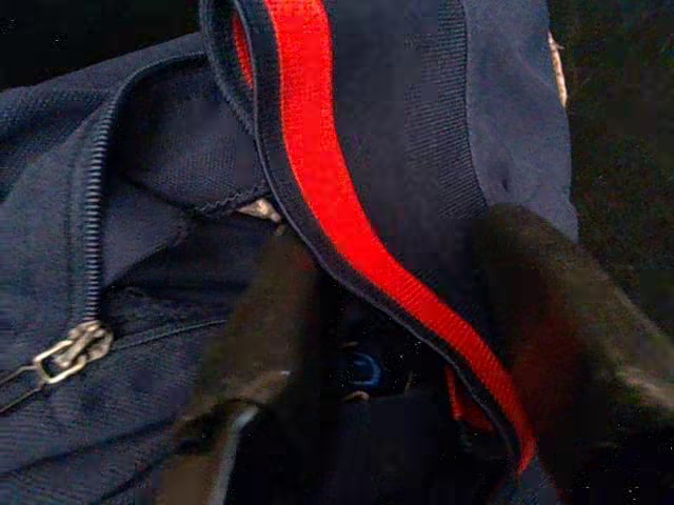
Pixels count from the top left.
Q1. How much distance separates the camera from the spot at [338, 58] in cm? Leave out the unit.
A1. 9.1

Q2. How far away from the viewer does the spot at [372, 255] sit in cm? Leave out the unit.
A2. 8.7

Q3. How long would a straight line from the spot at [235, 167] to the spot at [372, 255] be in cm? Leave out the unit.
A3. 3.5

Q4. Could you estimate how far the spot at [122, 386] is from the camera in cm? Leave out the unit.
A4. 8.0

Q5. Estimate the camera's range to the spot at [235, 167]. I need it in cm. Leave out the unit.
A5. 9.1

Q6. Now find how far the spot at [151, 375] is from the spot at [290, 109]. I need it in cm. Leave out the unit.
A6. 5.6

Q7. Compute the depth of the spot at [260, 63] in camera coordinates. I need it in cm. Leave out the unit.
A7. 7.9

